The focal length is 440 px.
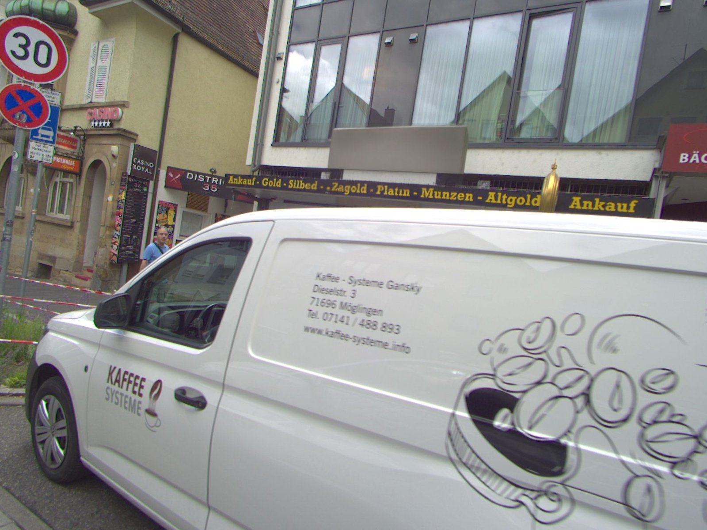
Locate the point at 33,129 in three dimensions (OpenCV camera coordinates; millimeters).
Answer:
(-3172, -1289, 4376)

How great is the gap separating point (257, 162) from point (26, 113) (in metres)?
8.00

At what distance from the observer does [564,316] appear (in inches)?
45.2

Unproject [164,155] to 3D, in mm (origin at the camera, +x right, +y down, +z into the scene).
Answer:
(-5362, -2988, 12472)

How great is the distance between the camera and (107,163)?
38.2ft

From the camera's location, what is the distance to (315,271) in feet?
5.78

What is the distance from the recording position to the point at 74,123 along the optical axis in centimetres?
1267

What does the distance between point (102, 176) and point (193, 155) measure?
2.55 meters

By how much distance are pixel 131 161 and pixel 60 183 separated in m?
3.90

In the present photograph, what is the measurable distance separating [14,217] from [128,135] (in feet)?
19.9

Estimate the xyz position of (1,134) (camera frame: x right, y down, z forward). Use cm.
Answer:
(-1060, -377, 1330)

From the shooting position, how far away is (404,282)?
51.2 inches

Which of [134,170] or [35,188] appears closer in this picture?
[134,170]

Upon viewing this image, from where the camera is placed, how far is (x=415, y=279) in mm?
1271

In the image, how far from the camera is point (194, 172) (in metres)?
13.3

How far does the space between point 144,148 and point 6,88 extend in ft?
25.4

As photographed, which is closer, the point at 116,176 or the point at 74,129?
the point at 116,176

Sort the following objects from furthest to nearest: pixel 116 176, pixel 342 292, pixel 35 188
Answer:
pixel 35 188
pixel 116 176
pixel 342 292

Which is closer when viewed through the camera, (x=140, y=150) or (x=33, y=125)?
(x=33, y=125)

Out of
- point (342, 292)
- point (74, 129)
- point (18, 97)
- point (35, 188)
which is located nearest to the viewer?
point (342, 292)

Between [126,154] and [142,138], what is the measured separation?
651mm

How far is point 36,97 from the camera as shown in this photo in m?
4.38

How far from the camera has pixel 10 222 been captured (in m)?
14.5
